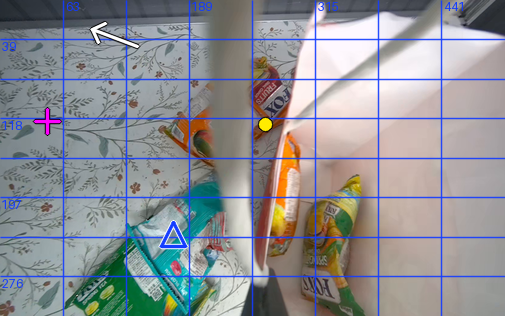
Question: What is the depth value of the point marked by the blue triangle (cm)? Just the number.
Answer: 28.5

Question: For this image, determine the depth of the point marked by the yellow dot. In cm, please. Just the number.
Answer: 36.7

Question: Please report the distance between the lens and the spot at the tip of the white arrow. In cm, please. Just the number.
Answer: 44.0

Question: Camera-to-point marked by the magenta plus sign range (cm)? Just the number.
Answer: 37.3

